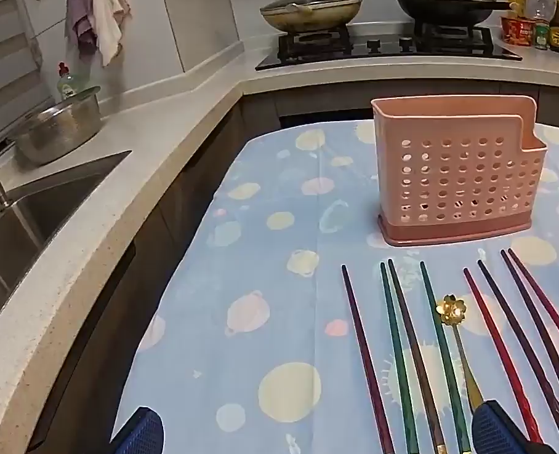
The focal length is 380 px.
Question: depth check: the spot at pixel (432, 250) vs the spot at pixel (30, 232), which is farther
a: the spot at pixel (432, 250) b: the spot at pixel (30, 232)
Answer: b

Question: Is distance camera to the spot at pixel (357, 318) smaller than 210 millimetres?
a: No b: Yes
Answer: a

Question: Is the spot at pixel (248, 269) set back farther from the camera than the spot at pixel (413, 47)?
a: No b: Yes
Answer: a

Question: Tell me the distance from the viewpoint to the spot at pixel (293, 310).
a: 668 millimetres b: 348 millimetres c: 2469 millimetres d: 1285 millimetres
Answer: b

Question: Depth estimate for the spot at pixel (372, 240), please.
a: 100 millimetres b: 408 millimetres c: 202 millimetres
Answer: b

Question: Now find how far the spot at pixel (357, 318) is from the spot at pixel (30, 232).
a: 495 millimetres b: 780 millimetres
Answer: b

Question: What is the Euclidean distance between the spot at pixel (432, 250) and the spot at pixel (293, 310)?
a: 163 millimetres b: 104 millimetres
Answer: a

